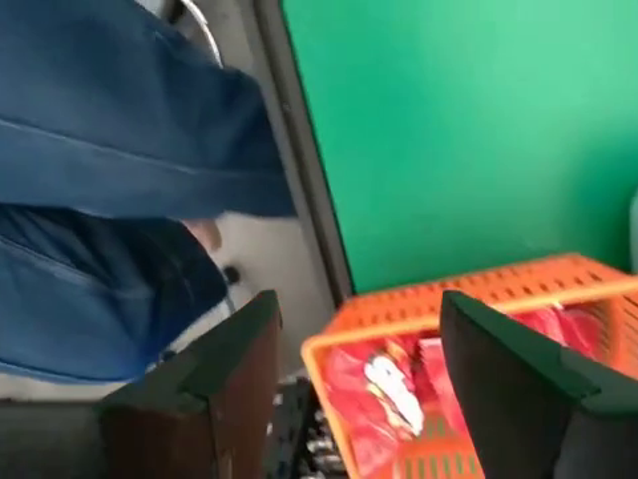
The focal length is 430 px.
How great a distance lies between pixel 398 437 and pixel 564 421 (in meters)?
0.165

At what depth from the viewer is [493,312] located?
0.086 meters

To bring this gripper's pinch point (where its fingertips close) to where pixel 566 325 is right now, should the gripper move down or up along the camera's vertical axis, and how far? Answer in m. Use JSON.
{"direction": "down", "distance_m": 0.022}

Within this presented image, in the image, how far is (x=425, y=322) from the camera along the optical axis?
18.5 centimetres

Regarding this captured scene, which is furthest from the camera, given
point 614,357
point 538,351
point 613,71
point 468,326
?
point 614,357

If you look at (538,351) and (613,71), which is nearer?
(538,351)

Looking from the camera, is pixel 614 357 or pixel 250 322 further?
pixel 614 357

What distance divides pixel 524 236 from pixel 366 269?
8.4 centimetres

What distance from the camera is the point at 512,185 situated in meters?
0.213

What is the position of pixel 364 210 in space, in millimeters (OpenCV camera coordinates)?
(24, -15, 231)

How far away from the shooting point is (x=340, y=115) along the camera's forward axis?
0.704 ft

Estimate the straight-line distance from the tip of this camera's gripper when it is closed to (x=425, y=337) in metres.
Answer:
0.108

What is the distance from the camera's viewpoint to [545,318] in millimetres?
189

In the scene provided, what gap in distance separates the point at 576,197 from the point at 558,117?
40 millimetres

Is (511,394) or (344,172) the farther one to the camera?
(344,172)

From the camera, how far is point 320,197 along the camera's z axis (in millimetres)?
232

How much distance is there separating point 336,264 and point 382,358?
6.1 cm

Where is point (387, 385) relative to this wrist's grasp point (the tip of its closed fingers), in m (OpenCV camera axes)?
(0.021, 0.051, 0.100)

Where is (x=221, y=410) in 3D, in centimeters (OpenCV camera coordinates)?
(-1.4, 2.4, 6.0)

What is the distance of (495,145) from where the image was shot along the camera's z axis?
208 millimetres

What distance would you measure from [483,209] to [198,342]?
7.15 inches

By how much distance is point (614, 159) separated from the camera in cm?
20.1

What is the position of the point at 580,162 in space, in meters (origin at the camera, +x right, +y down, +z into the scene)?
(0.124, -0.036, 0.204)

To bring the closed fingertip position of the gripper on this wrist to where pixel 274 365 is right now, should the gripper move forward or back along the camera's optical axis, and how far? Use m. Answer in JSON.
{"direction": "back", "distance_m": 0.019}

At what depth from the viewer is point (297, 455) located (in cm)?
42.4

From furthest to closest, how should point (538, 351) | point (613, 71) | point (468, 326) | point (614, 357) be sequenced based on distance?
point (614, 357) > point (613, 71) > point (468, 326) > point (538, 351)
